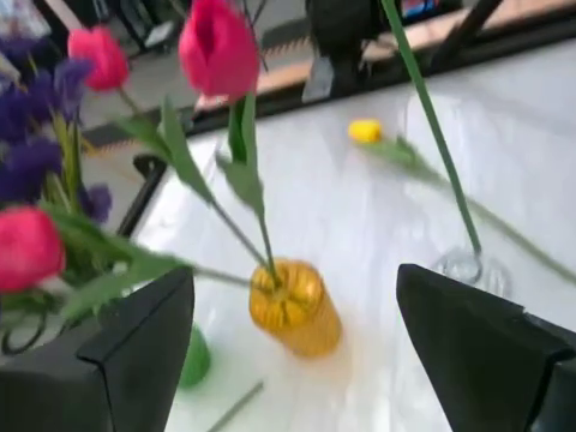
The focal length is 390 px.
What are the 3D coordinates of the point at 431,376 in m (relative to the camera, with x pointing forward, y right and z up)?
(0.092, 0.033, -0.037)

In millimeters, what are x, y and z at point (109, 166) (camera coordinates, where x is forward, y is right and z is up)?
(2855, -1355, 378)

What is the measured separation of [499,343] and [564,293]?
13.34 inches

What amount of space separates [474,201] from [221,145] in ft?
1.484

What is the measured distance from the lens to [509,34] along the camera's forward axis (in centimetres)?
58.0

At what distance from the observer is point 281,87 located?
2.482 feet

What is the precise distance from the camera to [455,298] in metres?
0.083

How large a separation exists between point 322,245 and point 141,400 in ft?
1.355

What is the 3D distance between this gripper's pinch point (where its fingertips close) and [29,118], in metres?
0.181

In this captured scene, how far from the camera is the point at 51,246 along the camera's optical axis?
0.528 feet

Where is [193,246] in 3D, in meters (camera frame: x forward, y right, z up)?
(0.570, -0.141, -0.046)

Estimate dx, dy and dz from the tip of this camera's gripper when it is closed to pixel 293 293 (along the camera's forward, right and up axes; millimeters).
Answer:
(226, 3, -47)

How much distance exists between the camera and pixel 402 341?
1.208ft

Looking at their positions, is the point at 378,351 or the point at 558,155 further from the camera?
the point at 558,155

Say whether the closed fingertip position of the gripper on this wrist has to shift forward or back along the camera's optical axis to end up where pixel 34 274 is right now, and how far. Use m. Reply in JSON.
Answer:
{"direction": "forward", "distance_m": 0.051}

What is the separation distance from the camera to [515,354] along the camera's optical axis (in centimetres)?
6.6

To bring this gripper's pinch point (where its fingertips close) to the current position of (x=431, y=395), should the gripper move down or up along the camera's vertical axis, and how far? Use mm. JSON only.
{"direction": "down", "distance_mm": 129}

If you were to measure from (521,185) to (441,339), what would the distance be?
40.3 centimetres

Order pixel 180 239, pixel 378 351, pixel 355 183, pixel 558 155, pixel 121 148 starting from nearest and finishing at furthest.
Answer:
pixel 378 351 → pixel 558 155 → pixel 355 183 → pixel 180 239 → pixel 121 148

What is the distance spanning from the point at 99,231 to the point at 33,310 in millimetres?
111

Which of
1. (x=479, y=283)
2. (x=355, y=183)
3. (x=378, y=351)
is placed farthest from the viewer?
(x=355, y=183)

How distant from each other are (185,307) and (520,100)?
21.38 inches

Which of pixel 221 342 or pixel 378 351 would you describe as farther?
pixel 221 342

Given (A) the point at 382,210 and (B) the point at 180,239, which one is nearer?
(A) the point at 382,210

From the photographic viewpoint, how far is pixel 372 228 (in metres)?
0.466

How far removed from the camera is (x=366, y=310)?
1.320ft

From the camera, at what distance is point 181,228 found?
61.0cm
